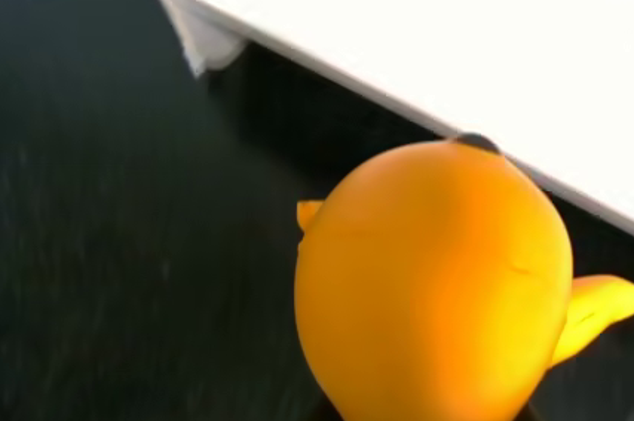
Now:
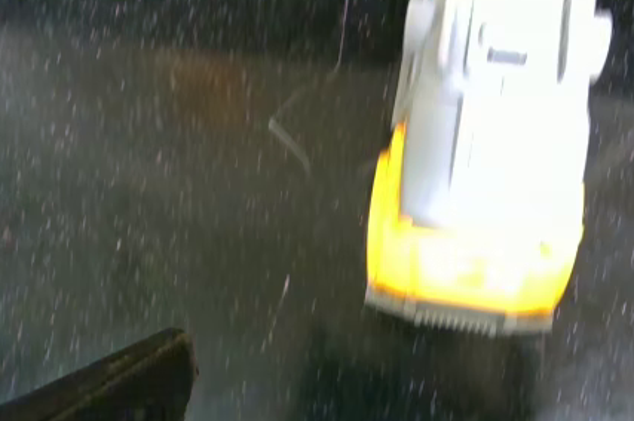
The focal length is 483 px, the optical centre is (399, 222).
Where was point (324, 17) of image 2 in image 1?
out of view
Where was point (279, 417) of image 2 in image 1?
out of view
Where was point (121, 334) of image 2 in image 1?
out of view
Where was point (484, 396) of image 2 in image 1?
out of view
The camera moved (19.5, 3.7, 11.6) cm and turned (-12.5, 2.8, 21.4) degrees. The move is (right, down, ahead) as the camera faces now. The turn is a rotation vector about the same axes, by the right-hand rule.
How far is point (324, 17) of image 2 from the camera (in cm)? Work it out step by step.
Match in image 1: out of view, so can't triangulate
Estimated depth: about 19.1 cm
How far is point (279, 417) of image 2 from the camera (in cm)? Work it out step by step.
Match in image 1: out of view, so can't triangulate
Estimated depth: about 15.8 cm
